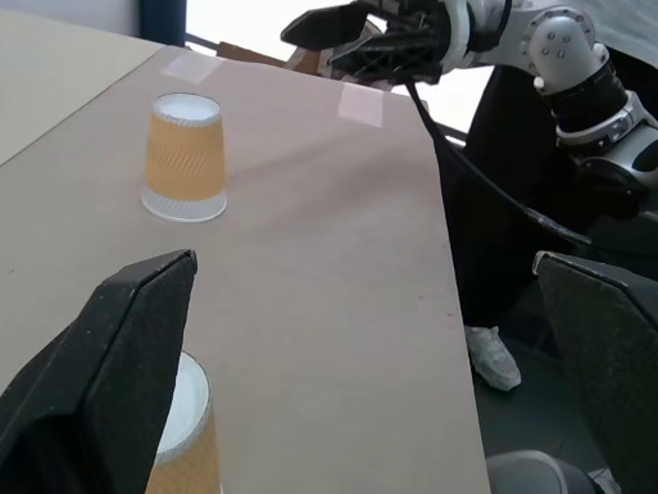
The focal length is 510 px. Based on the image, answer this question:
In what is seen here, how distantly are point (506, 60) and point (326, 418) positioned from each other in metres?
0.333

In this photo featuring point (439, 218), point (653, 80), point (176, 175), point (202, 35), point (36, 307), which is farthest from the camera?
point (202, 35)

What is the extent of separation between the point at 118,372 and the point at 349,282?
309 millimetres

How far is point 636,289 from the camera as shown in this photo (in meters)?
0.077

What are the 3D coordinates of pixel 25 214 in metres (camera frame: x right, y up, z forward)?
(-0.226, 0.024, 0.367)

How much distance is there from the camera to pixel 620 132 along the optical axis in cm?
42.8

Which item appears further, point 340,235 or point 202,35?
point 202,35

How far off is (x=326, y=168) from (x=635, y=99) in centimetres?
28.2

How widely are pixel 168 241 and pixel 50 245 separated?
0.079 m

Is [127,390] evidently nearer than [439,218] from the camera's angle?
Yes

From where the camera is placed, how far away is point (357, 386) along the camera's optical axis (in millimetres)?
300

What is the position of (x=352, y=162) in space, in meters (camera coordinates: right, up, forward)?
(0.024, 0.089, 0.526)

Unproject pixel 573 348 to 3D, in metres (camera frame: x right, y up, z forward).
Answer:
(0.044, -0.018, 0.090)

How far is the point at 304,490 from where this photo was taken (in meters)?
0.244

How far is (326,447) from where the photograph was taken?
0.264 metres

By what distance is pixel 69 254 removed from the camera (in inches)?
13.48

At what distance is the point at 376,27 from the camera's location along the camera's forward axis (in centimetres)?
40.1

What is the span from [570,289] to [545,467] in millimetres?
358

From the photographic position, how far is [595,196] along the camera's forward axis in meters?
0.458

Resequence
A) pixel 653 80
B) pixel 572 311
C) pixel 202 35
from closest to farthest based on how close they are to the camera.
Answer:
1. pixel 572 311
2. pixel 653 80
3. pixel 202 35

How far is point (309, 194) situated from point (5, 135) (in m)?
0.281

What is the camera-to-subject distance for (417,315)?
1.177 feet

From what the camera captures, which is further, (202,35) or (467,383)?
(202,35)
